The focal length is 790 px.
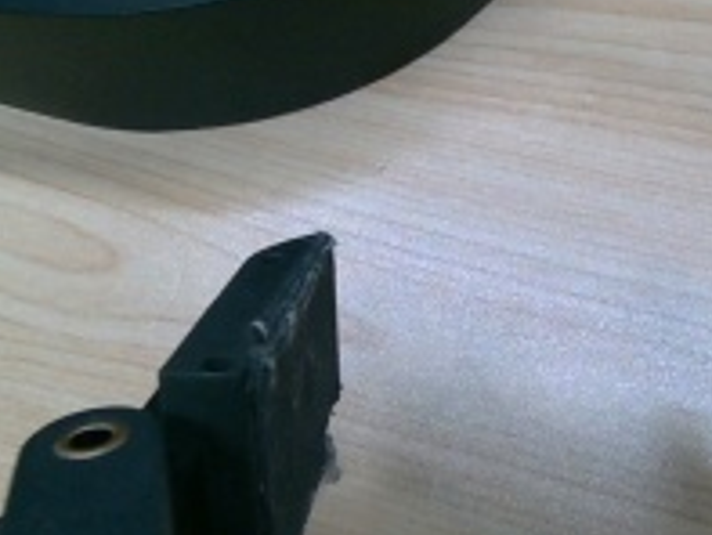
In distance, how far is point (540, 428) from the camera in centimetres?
11.8

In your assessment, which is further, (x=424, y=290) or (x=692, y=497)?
(x=424, y=290)

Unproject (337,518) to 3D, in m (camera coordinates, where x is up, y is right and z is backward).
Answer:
(-0.037, -0.002, -0.118)

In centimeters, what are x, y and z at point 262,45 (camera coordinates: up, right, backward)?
(3.9, -1.6, -14.0)

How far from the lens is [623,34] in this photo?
15.2 cm

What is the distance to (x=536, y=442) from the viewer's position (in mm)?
118

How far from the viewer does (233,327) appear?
0.08 metres

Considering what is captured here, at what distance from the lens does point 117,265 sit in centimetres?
14.8

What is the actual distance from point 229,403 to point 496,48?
0.11 m

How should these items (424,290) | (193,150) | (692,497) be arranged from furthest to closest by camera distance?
1. (193,150)
2. (424,290)
3. (692,497)

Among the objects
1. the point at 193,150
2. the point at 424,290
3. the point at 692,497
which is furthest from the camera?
the point at 193,150

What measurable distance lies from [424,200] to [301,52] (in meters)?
0.03

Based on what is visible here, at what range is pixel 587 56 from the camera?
15.1cm

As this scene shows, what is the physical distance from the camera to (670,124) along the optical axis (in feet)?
0.46

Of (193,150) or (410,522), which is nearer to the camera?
(410,522)

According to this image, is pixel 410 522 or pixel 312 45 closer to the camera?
pixel 410 522

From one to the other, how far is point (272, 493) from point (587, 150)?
0.09m

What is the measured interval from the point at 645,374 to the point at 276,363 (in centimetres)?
6.9

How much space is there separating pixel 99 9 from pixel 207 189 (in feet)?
0.20

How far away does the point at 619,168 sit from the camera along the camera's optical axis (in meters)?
0.14

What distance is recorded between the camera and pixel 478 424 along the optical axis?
0.396ft

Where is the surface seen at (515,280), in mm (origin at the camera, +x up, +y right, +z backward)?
(-2, 27, -131)
